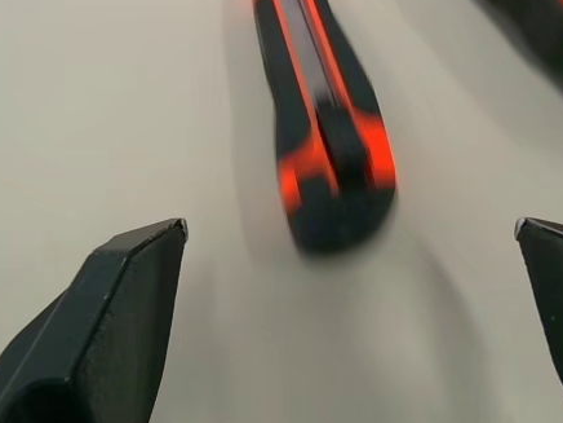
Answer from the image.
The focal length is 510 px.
I'd like to know the distance between pixel [282, 78] and the knife at [319, 113]. Answer in a sentence.
The actual distance between pixel [282, 78] and the knife at [319, 113] is close to 2.2cm.

Depth estimate for the knife at [319, 113], please. Answer in a sentence.
The distance from the camera to the knife at [319, 113] comes out to 16.7cm.

Say which is nearer to the lens: pixel [413, 92] or pixel [292, 157]. Answer in a sentence.
Depth-wise, of pixel [413, 92] and pixel [292, 157], the nearer is pixel [292, 157].

am i right that pixel [376, 326] is further from camera than pixel [282, 78]
True or false?
false

Pixel [394, 106] — depth? Answer in a sentence.
From where the picture was taken, pixel [394, 106] is about 18.9cm away.

